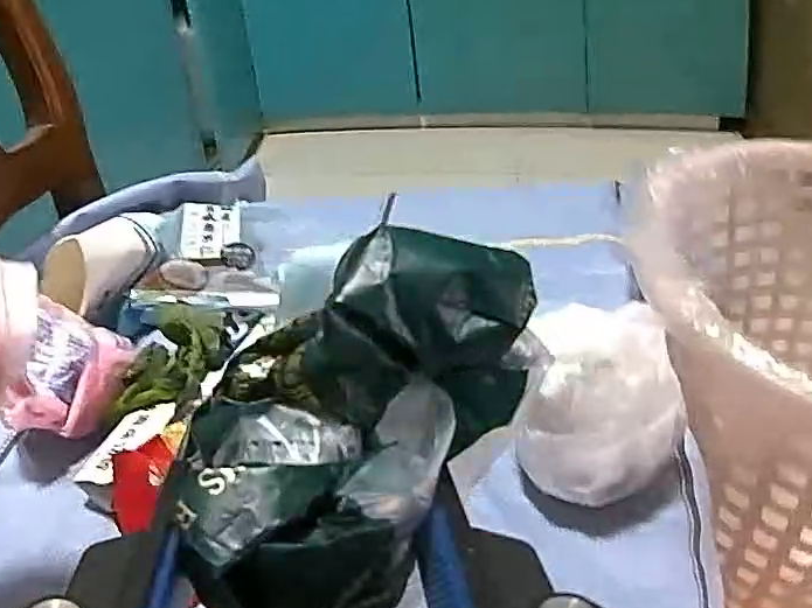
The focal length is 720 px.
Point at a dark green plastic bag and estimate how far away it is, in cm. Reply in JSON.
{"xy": [300, 482], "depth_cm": 10.0}
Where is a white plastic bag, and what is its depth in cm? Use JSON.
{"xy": [599, 425], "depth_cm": 23.2}
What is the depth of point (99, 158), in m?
1.177
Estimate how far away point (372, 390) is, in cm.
10.8
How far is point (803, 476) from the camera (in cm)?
25.1
